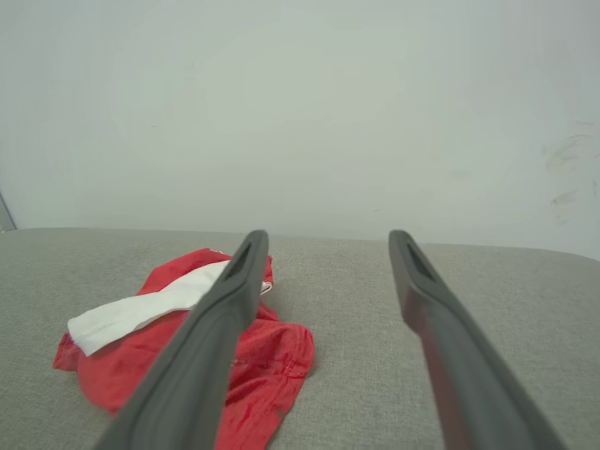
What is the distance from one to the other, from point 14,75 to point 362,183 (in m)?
0.849

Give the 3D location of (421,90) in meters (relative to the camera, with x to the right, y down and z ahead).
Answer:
(0.223, -0.248, 0.541)

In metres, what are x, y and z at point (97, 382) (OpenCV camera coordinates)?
(-0.134, 0.104, 0.208)

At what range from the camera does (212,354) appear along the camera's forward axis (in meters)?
0.071

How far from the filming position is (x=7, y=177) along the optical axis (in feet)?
2.854

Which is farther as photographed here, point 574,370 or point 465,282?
point 465,282

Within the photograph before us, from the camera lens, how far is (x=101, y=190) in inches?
31.76

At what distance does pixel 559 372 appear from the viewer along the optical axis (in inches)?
9.32

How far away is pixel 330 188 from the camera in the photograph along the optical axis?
657 mm

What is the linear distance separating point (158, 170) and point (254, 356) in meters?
0.625

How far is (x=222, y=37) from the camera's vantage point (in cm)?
58.9

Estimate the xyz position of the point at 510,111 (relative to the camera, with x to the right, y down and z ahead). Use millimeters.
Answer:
(383, -207, 518)

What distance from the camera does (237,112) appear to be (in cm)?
63.9

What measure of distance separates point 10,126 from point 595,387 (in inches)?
46.82

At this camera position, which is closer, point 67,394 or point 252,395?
point 252,395

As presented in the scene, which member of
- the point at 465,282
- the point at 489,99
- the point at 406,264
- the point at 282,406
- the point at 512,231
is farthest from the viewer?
the point at 512,231

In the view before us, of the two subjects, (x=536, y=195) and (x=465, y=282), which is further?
(x=536, y=195)

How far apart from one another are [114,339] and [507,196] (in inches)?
26.10

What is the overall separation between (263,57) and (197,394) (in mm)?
633

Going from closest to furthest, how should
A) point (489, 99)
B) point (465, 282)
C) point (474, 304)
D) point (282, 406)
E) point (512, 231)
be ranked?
1. point (282, 406)
2. point (474, 304)
3. point (465, 282)
4. point (489, 99)
5. point (512, 231)

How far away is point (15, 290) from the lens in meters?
0.395

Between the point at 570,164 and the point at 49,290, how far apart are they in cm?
84.9

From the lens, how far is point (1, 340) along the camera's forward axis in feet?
1.026
